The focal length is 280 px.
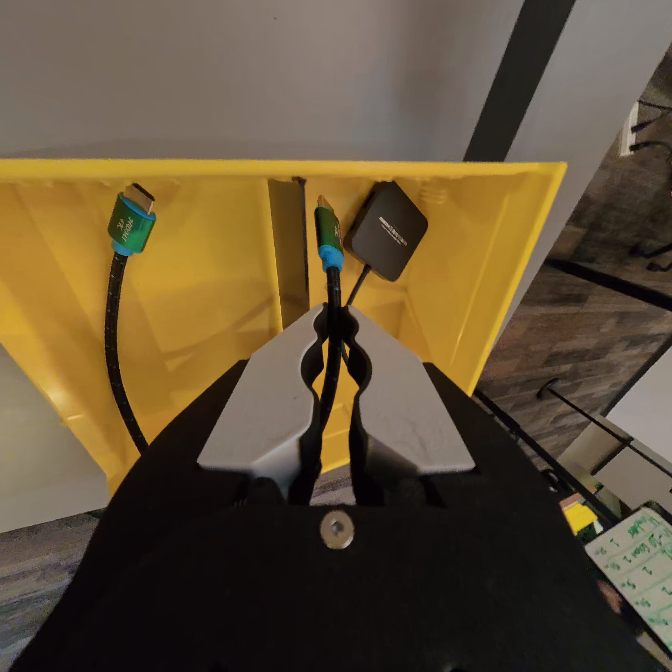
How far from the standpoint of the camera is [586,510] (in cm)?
173.5

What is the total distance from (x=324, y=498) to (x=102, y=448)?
6.916ft

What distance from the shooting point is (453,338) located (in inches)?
9.65

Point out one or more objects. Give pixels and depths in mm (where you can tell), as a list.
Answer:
- HDMI cable [329,232]
- small black switch [386,230]: 223 mm
- floor [589,309]: 1983 mm
- yellow bin [283,168]: 102 mm

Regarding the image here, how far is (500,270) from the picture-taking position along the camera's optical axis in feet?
0.636

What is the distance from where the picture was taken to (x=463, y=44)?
7.57 inches

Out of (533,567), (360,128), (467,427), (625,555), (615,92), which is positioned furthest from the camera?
(625,555)

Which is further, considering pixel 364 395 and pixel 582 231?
pixel 582 231

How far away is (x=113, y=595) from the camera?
42 millimetres

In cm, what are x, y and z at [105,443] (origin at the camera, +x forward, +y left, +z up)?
(19.1, 15.6, -7.3)

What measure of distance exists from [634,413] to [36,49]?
194.14 inches

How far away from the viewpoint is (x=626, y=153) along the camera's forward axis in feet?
3.365

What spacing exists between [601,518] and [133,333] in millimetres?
2663

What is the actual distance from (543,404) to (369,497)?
10.495ft

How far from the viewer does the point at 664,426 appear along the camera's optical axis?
307.9cm

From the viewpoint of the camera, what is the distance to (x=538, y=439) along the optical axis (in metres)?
3.265

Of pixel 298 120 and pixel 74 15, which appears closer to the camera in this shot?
pixel 74 15

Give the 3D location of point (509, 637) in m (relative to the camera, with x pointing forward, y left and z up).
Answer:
(0.039, -0.024, -0.041)
